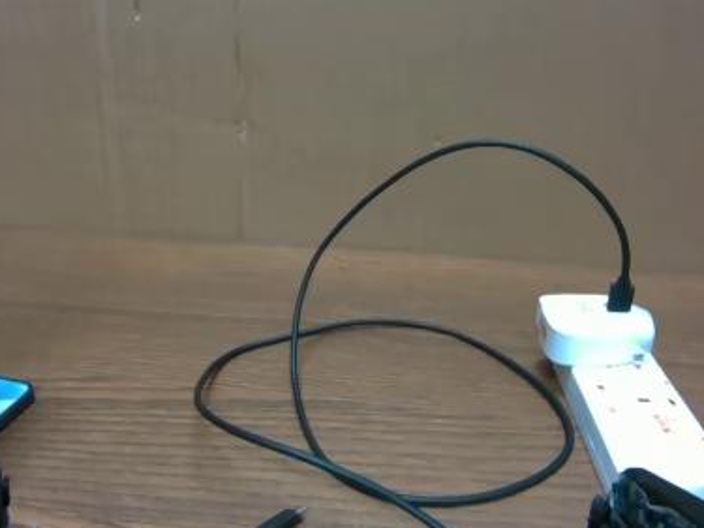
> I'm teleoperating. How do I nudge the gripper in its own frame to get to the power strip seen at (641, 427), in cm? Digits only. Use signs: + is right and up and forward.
18.3, -15.1, 20.6
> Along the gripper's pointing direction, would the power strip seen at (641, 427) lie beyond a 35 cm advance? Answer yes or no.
No.
